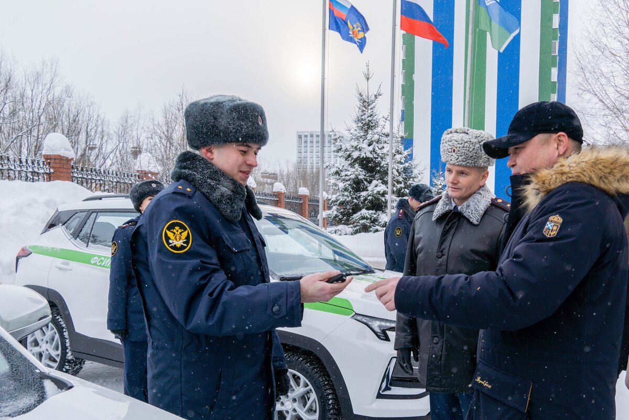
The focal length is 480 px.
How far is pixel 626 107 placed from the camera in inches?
629

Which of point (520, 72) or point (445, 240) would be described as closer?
point (445, 240)

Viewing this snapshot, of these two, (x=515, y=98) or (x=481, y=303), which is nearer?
(x=481, y=303)

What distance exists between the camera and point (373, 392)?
10.5ft

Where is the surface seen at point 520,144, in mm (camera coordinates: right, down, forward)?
(843, -266, 1947)

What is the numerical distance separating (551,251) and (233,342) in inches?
47.3

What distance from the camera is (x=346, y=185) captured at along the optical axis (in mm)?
16750

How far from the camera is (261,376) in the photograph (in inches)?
77.8

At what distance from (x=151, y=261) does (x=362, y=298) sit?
6.34 ft

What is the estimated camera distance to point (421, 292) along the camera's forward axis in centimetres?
176

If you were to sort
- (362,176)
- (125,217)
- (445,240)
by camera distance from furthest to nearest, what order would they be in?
(362,176), (125,217), (445,240)

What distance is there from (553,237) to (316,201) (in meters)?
27.2

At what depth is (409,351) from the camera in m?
2.91

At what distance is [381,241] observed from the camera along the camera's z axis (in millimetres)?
14992

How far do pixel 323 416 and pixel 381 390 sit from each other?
0.46 metres

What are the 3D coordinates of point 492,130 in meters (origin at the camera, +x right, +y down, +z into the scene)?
(6.63, -2.96, 17.64)

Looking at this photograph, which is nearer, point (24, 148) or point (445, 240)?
point (445, 240)

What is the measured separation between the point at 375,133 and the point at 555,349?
600 inches

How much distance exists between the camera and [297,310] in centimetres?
167

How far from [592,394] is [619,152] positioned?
32.9 inches

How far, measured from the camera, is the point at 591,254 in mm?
1546

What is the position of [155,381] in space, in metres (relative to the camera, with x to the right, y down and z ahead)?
(-0.63, 0.69, 1.90)

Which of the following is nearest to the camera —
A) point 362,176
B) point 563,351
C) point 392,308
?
point 563,351
